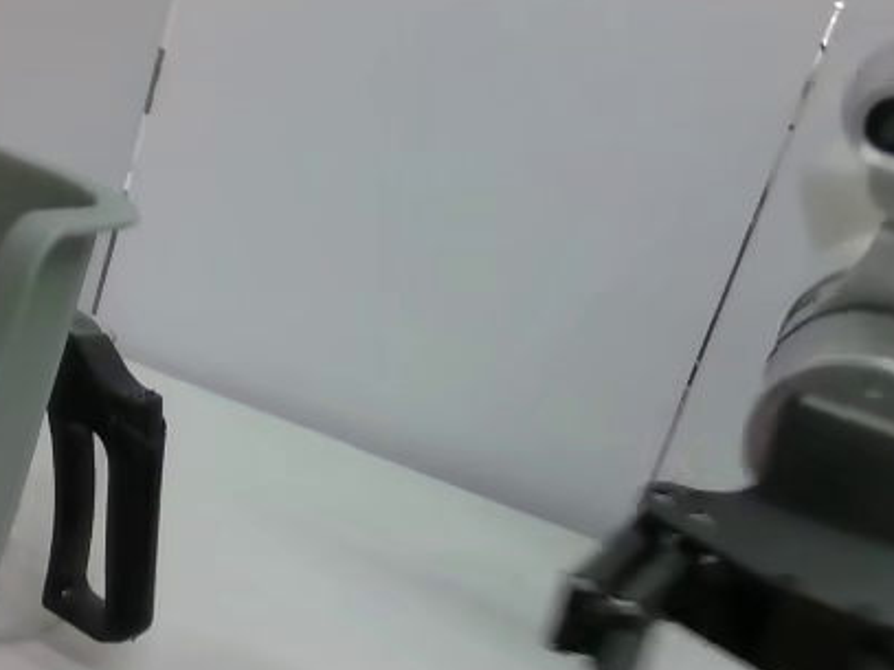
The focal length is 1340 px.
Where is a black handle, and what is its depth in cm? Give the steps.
Location: (99, 398)
Edges: (102, 640), (109, 339)
Span in the image = √((109 − 102)² + (640 − 339)²) = 301 px
Actual span ≈ 10.8 cm
Depth = focal length × actual span / span in the image = 1340 × 10.8 / 301 = 48.1 cm
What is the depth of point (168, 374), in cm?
93.2
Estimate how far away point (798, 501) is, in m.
0.358
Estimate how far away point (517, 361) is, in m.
0.879
